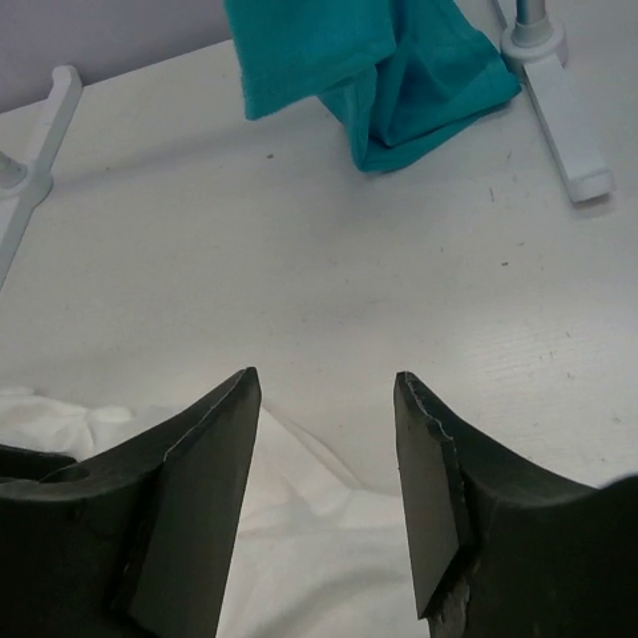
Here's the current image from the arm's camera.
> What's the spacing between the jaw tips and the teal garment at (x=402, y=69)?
about 38.6 cm
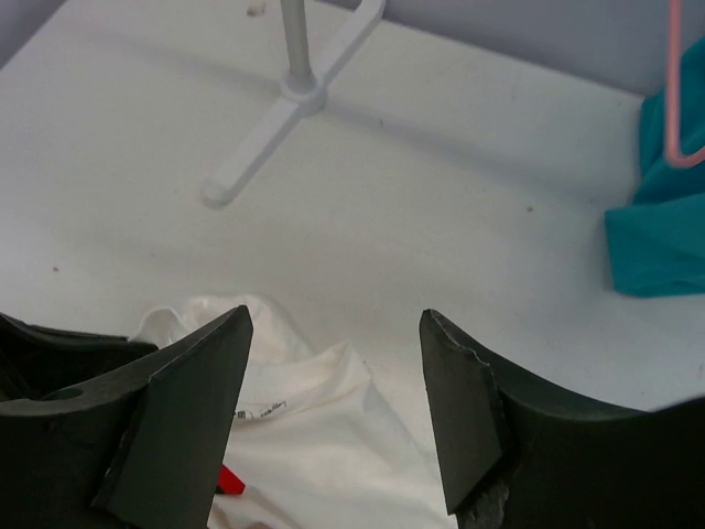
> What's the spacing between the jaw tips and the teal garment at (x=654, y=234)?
about 34.9 cm
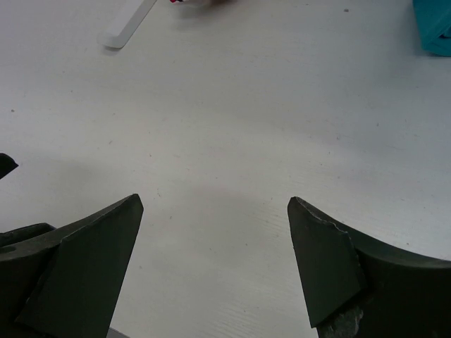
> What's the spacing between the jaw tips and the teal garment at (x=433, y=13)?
about 34.3 cm
